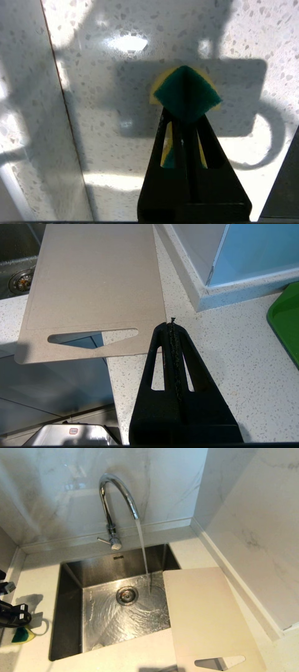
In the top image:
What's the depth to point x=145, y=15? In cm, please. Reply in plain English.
Point x=145, y=15 sits 11.8 cm from the camera.
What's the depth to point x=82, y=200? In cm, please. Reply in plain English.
Point x=82, y=200 sits 18.4 cm from the camera.
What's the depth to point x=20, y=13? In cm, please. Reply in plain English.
Point x=20, y=13 sits 10.4 cm from the camera.
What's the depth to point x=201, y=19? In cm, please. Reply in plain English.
Point x=201, y=19 sits 11.4 cm from the camera.
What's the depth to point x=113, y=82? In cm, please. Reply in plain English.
Point x=113, y=82 sits 13.9 cm from the camera.
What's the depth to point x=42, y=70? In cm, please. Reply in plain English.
Point x=42, y=70 sits 12.2 cm from the camera.
